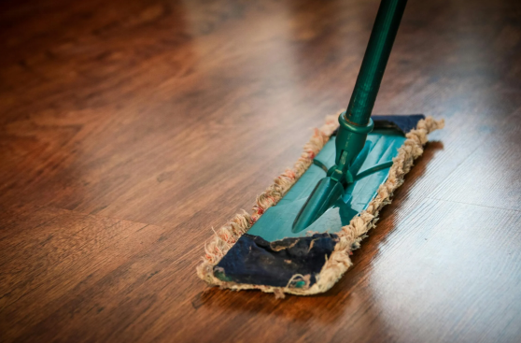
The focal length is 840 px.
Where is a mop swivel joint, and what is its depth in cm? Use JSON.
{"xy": [348, 148], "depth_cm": 104.9}
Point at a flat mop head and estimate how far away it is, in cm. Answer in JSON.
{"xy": [328, 235], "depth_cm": 96.5}
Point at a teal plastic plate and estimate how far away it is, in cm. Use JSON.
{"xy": [344, 206], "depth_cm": 102.2}
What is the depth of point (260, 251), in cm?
96.0
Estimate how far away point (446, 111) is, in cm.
125.4
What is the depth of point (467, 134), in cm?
118.8
